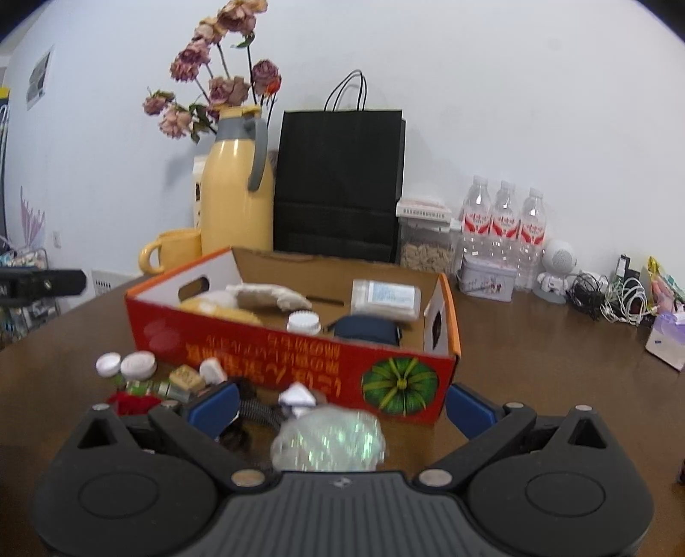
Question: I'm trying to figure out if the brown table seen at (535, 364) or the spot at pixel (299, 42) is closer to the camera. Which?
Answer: the brown table seen at (535, 364)

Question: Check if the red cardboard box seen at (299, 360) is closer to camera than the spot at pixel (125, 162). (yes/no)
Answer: yes

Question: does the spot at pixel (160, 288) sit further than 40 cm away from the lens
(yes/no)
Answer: no

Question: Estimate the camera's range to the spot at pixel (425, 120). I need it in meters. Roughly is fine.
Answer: 0.59 m

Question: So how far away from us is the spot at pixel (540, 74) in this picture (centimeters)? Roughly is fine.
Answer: 46 cm

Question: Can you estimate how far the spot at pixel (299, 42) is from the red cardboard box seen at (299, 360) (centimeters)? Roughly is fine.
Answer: 77 cm

